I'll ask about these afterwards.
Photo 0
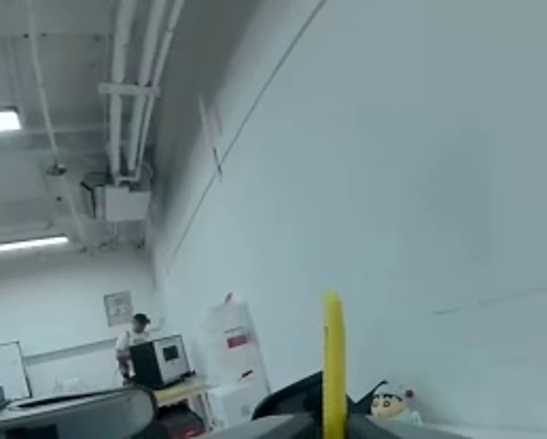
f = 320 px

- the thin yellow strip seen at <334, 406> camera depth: 4 inches.
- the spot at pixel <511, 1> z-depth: 19 inches.
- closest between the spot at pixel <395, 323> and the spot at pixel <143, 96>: The spot at pixel <395, 323>.
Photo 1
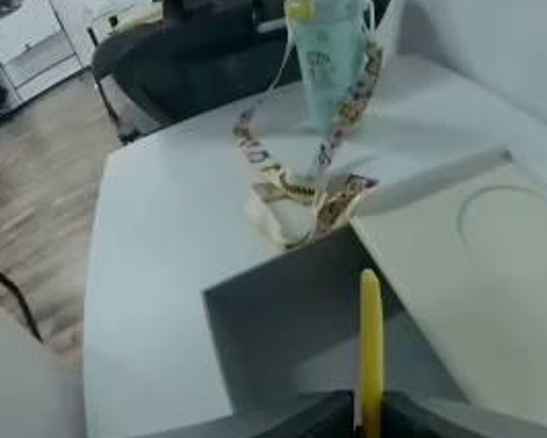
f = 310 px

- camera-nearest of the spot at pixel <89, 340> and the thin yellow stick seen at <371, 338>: The thin yellow stick seen at <371, 338>.
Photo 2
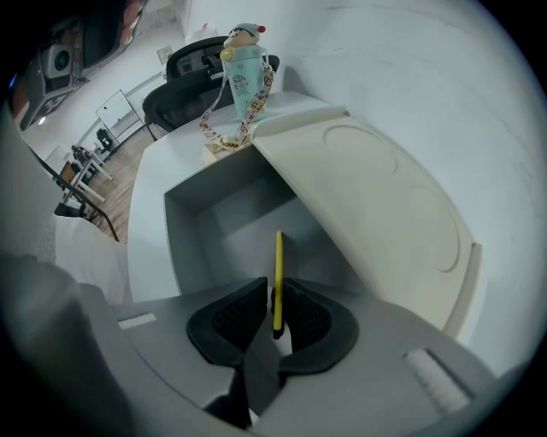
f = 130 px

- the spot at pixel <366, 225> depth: 3 inches.
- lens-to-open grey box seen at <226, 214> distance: 6 inches.
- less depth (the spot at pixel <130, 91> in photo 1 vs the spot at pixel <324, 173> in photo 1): The spot at pixel <324, 173> in photo 1.
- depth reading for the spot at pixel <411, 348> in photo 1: 7 inches.
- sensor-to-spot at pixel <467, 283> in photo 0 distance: 24 inches.
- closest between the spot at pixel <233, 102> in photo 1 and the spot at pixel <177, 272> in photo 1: The spot at pixel <177, 272> in photo 1.
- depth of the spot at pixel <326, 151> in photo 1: 13 inches.
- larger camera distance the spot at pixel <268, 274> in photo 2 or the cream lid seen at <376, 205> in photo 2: The spot at pixel <268, 274> in photo 2.
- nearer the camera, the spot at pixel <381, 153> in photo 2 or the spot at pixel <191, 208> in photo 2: The spot at pixel <381, 153> in photo 2.
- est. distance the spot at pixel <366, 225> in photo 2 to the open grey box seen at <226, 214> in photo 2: 6 inches.
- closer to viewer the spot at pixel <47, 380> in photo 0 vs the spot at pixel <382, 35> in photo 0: The spot at pixel <382, 35> in photo 0.
